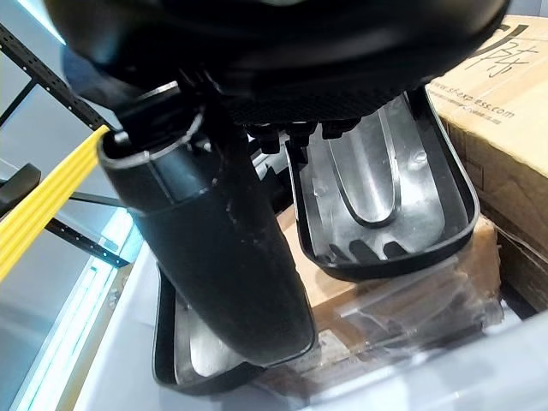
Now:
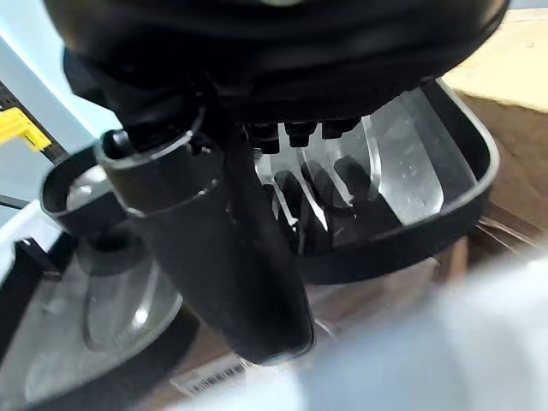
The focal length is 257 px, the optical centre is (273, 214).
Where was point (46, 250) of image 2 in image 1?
hidden
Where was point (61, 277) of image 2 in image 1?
hidden
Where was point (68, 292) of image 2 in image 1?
hidden
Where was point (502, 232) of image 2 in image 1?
[525, 247]
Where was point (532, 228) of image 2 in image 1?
[546, 249]
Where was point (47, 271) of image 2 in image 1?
hidden
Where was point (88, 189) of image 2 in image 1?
hidden
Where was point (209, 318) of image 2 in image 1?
on the gripper
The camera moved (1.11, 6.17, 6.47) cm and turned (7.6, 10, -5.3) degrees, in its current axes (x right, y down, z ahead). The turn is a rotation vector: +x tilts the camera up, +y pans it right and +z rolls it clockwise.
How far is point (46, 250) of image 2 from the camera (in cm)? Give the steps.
Same point in image 1: hidden, so can't triangulate
Depth ~ 21.5 cm
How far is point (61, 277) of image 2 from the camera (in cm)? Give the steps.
Same point in image 1: hidden, so can't triangulate
Depth ~ 21.8 cm
